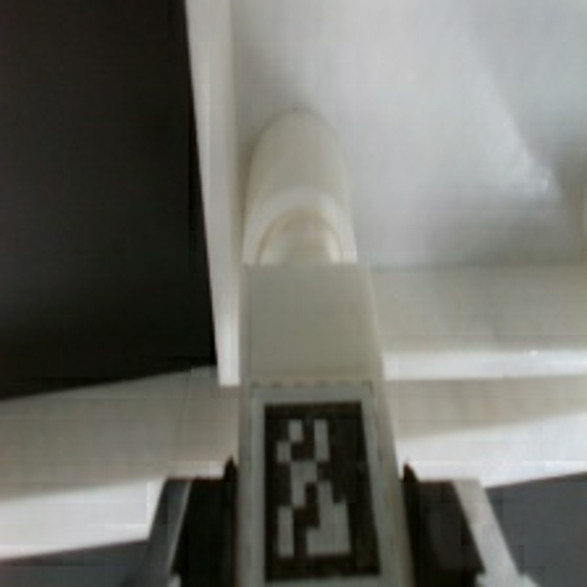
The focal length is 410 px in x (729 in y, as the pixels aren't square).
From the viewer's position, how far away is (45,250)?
0.148 m

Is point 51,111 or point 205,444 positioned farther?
point 205,444

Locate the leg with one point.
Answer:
[315, 315]

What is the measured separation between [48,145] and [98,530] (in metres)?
0.083

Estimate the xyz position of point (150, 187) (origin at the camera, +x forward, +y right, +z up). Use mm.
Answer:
(140, -50, 19)

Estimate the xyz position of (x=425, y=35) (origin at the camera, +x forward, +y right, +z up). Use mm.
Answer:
(123, 38, 42)

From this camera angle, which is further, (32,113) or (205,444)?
(205,444)

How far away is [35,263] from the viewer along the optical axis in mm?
150

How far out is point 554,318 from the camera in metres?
0.154

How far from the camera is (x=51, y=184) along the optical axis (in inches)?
5.46

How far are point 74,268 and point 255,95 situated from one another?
0.257ft

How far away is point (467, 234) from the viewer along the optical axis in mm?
149

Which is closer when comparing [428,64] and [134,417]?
[428,64]

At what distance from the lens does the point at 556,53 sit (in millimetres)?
126

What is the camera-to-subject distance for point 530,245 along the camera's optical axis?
0.152 metres

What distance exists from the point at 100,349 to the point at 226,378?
59 millimetres

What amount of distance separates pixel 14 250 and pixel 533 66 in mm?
177

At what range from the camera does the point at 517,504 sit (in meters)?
0.217
